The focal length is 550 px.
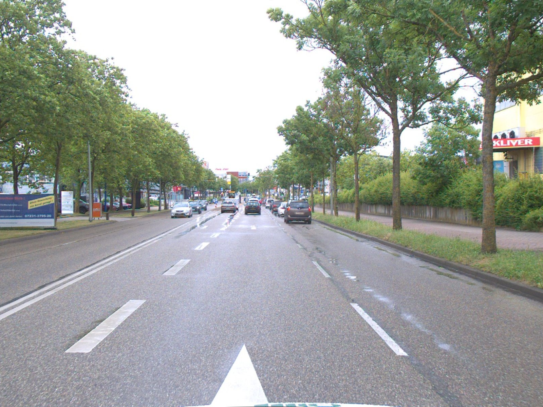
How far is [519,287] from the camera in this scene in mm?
10150

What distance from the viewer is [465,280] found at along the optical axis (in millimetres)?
11067

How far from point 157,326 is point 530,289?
22.0 ft

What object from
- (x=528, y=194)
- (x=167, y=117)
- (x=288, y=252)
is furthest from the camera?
(x=167, y=117)

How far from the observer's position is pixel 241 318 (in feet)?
23.7

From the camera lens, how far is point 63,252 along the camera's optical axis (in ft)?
57.1

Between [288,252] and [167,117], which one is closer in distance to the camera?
[288,252]

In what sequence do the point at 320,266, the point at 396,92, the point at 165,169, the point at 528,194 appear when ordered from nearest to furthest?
the point at 320,266 → the point at 396,92 → the point at 528,194 → the point at 165,169

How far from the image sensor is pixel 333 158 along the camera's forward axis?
4304 centimetres

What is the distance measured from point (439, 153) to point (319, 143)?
10.4 meters

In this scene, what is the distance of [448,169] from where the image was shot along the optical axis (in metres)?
32.8

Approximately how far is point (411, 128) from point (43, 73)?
725 inches

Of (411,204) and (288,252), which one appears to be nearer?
(288,252)

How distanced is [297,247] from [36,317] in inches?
462

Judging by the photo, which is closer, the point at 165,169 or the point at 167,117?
the point at 165,169

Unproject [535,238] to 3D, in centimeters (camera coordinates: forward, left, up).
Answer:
(1894, -909, -115)

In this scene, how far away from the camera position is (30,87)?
2411 centimetres

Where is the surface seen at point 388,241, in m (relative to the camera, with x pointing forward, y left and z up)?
(20.32, -4.33, -1.34)

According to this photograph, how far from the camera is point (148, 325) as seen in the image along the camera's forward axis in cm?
682

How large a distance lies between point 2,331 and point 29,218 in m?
26.6

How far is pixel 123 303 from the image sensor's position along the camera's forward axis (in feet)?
27.3

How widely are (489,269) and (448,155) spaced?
2219cm

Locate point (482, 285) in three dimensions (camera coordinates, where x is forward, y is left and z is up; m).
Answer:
(10.70, -4.10, -1.53)
